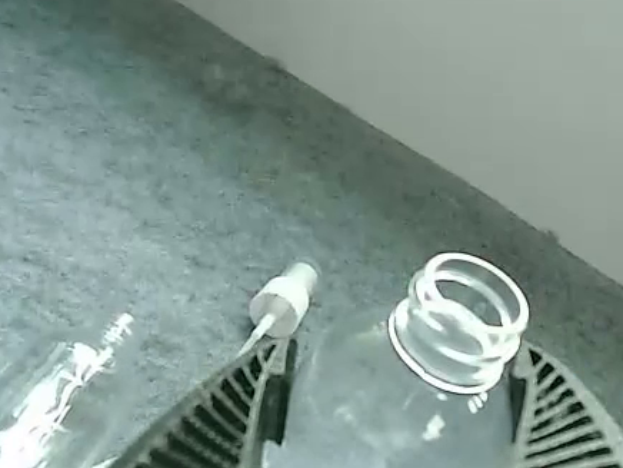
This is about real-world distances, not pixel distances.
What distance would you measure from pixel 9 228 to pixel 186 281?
75 millimetres

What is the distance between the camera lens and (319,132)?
45.2 cm

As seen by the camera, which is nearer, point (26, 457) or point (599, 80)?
point (26, 457)

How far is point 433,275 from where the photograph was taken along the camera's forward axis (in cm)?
11.2

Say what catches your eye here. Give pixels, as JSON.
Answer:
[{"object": "clear bottle", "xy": [449, 359]}]

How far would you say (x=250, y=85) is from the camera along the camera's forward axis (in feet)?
1.536

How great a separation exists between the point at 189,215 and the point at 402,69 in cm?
21.6

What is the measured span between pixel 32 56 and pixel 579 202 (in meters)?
0.363

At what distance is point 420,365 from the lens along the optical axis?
0.365 feet

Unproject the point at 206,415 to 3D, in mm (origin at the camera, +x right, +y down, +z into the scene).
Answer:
(-16, 28, 101)

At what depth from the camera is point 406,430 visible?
11.2cm

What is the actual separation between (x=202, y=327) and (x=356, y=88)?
272mm

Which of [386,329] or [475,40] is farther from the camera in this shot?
[475,40]

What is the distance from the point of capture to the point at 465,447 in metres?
0.113

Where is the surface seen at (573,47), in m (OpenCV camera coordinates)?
(0.170, -0.121, 0.405)

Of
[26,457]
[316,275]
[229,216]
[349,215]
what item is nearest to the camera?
[26,457]

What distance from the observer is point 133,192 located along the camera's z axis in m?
0.331

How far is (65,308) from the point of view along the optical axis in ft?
0.862
